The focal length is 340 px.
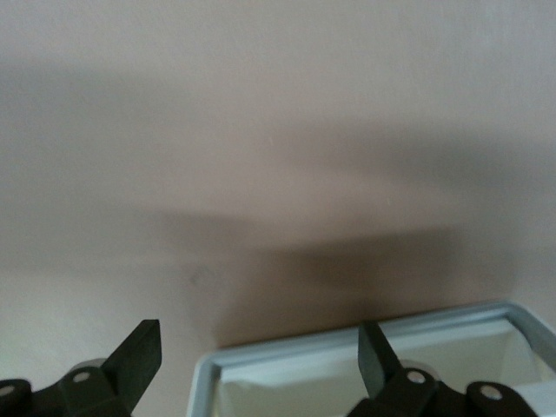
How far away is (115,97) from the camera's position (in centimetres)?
21.0

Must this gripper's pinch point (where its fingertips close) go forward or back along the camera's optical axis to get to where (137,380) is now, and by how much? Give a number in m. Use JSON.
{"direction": "back", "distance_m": 0.037}

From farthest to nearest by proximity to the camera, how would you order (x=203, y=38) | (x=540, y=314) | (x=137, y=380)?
(x=540, y=314) → (x=203, y=38) → (x=137, y=380)

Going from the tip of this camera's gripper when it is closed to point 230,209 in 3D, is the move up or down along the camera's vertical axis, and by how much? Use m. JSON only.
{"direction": "up", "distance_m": 0.064}

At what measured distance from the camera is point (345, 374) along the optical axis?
291 millimetres

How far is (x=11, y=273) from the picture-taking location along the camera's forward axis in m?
0.258

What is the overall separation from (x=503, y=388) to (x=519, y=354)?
0.241m

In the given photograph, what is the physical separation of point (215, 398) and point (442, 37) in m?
0.303

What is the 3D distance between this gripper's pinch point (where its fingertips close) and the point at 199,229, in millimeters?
112

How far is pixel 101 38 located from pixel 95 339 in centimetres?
23.8

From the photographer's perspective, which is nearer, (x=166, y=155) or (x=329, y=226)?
(x=166, y=155)

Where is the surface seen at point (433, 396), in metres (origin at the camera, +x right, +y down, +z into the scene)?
(0.045, 0.054, 0.097)

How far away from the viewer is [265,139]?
0.745 ft

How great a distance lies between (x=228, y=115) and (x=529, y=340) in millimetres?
296

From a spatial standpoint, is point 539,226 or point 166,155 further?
point 539,226

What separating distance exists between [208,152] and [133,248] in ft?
0.318

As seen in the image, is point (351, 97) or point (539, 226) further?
point (539, 226)

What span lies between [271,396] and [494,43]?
0.317 metres

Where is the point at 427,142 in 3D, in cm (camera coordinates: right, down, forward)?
(10.3, -4.9, 23.5)

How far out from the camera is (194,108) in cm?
21.6

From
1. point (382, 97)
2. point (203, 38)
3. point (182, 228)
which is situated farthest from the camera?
point (182, 228)

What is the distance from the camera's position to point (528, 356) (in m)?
0.274

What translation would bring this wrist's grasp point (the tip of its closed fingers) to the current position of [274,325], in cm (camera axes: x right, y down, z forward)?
(0.5, 3.7, 13.1)

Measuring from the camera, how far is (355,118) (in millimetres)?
225

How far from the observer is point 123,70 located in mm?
204

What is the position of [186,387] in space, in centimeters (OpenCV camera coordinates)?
(-9.0, 16.8, 32.0)

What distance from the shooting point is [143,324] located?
0.466ft
